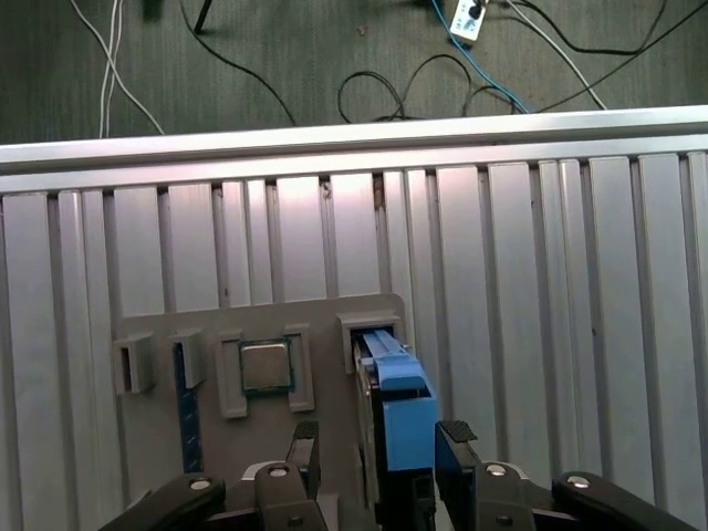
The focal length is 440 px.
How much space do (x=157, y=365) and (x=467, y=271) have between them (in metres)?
0.236

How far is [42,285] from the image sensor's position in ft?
1.043

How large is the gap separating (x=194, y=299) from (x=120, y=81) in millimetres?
1101

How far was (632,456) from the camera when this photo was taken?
333 mm

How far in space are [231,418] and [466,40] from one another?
1.195m

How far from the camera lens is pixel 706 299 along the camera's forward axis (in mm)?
337

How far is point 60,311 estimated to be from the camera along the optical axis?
12.58 inches

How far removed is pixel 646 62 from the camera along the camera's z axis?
122.6cm

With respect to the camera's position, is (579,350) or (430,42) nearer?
(579,350)

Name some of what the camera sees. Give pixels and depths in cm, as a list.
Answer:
- upright disk (403,398): 16.8 cm
- counter (520,277): 33.3 cm
- chip (266,365): 30.3 cm
- grey holder (326,315): 31.7 cm

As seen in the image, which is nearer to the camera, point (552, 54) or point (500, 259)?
point (500, 259)

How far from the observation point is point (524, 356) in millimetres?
332

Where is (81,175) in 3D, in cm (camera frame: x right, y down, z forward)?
(-19.9, -7.0, 32.0)

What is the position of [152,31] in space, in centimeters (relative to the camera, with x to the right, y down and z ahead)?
(-53.1, -63.6, 115.6)

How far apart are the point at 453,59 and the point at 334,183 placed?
1.036 meters

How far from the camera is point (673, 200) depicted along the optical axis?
0.338 metres

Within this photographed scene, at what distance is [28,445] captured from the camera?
12.40 inches
